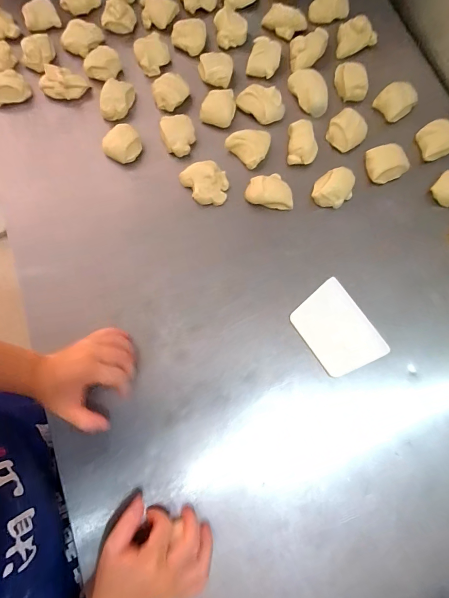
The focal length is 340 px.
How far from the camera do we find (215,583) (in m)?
0.43

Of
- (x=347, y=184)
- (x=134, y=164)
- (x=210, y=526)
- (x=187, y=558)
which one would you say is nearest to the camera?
(x=187, y=558)

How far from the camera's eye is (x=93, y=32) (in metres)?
0.62

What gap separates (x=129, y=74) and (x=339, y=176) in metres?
0.43

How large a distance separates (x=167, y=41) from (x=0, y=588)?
0.84m

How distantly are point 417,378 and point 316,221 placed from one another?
278 millimetres

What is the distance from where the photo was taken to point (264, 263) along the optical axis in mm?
533

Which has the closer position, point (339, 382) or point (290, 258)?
point (339, 382)

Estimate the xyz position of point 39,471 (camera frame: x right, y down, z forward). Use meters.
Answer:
(-0.251, 0.234, 0.457)

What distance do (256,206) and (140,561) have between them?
501 millimetres

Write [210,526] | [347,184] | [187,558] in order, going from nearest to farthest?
[187,558]
[210,526]
[347,184]

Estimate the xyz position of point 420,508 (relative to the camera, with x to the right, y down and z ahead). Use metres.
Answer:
(0.263, 0.281, 0.453)

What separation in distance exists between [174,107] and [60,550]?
690 mm

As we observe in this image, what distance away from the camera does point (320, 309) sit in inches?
19.53

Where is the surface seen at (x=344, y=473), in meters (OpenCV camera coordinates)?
(0.161, 0.233, 0.452)

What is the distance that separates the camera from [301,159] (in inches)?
21.53

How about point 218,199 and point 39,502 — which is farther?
point 218,199

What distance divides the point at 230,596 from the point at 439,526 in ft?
0.94

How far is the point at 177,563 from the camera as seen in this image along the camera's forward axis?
1.272 ft

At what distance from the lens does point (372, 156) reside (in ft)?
1.79

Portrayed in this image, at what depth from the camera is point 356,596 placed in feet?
1.37

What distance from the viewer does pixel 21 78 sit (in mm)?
597

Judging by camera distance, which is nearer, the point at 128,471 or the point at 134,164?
the point at 128,471
